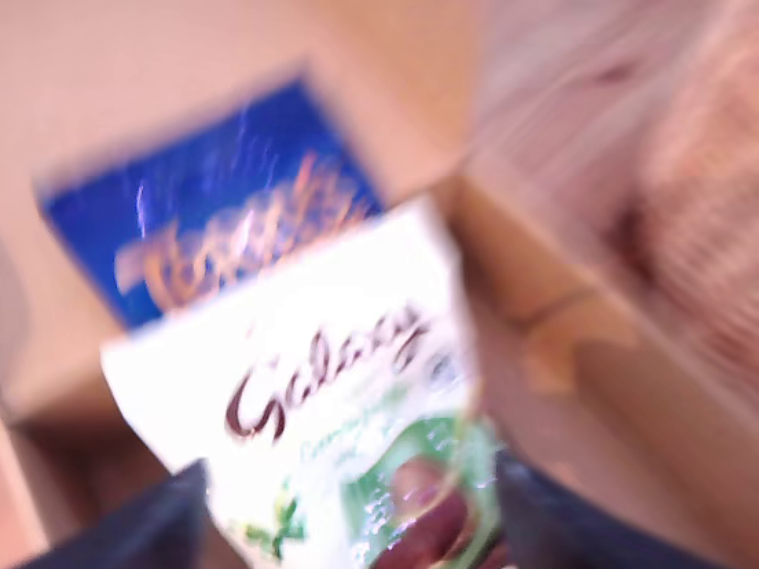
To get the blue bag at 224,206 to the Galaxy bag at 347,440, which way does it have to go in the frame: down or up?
down
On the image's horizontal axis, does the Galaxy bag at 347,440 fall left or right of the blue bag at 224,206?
right
